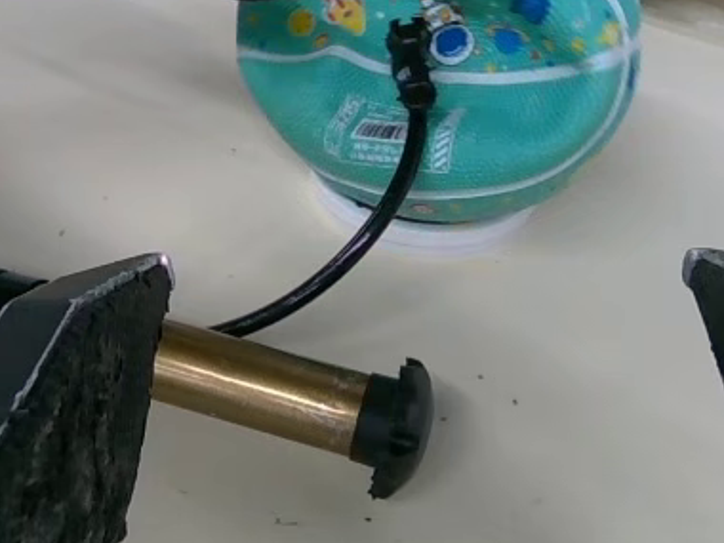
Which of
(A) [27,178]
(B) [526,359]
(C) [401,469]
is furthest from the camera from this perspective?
(A) [27,178]

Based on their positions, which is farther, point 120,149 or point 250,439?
point 120,149

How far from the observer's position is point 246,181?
38.2 cm

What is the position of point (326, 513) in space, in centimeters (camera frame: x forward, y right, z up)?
(25.6, -1.2, -8.1)

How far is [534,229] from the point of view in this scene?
0.361 metres

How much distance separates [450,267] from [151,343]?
0.832 feet

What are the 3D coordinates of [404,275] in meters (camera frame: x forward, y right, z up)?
(0.336, 0.019, -0.001)

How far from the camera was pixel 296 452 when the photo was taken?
272 mm

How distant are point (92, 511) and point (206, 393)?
0.598 ft

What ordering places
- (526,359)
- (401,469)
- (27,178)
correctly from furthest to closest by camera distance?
1. (27,178)
2. (526,359)
3. (401,469)

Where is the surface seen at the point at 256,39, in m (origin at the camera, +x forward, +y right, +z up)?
(0.328, -0.047, 0.104)

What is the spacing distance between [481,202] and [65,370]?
247 millimetres

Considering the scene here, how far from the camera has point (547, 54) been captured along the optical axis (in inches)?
10.84

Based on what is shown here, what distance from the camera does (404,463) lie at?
244 mm

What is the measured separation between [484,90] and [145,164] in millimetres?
192

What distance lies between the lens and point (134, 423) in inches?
3.49

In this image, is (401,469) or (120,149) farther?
(120,149)

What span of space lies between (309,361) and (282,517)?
5.2cm

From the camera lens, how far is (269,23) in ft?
1.060

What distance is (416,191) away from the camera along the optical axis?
30.1cm

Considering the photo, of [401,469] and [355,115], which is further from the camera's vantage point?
[355,115]

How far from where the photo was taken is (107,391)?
80 mm

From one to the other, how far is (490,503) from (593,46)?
0.166 m
